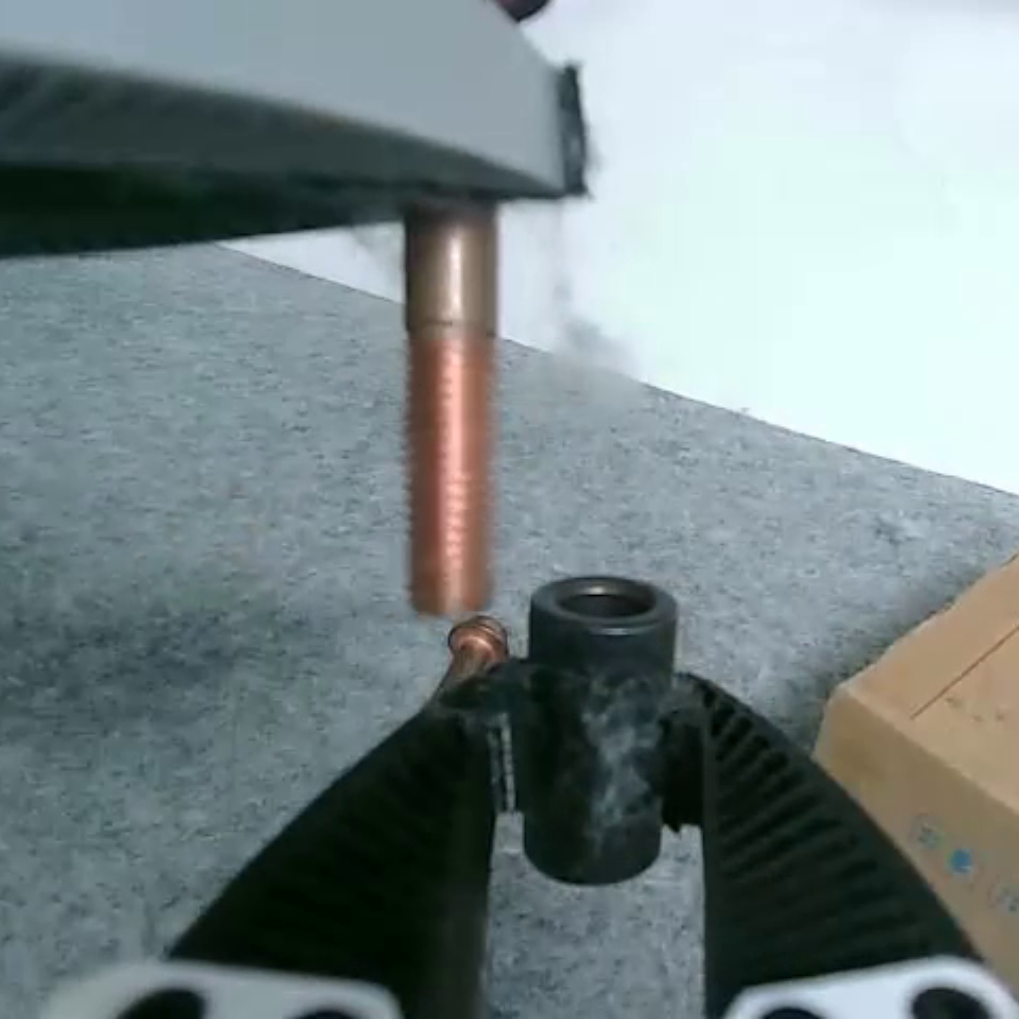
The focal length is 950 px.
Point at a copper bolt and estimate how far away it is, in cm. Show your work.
Position in the image: (448, 243)
Edge pixels: (450, 209), (450, 614)
Size in the image = 614 - 209 = 405 px
Physical size: about 3.9 cm
Distance = focal length * physical size / size in the image = 950 * 3.9 / 405 = 9.1 cm
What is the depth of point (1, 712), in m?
0.277
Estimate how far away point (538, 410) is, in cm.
48.8
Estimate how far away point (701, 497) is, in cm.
43.3
